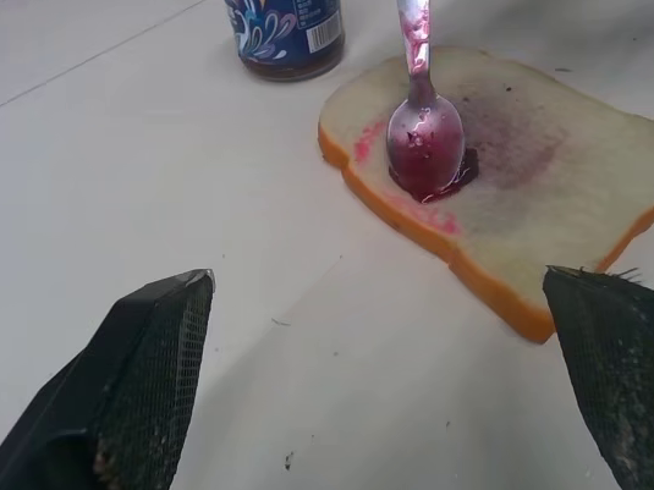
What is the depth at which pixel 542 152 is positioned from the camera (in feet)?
0.60

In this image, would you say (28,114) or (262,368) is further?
(28,114)

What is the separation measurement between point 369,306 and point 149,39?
242mm

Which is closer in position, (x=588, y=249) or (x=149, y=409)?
(x=149, y=409)

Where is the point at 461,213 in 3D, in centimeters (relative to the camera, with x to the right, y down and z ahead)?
(4.7, -1.1, 17.2)

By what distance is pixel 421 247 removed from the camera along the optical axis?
0.18 meters

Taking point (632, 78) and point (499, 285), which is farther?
point (632, 78)

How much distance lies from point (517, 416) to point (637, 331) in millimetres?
79

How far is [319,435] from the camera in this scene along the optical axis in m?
0.14

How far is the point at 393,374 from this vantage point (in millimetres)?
152

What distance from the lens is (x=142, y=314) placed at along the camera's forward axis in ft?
0.24

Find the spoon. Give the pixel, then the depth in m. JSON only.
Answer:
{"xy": [423, 130], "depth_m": 0.171}

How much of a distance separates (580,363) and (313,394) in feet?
0.28

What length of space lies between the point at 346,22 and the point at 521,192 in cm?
17.3

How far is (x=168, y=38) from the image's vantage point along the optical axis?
12.02 inches

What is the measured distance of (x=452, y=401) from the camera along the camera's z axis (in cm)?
14.4

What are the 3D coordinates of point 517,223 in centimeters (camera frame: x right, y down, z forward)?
(6.6, -0.8, 16.6)

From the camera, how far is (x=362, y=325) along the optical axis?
0.539 ft
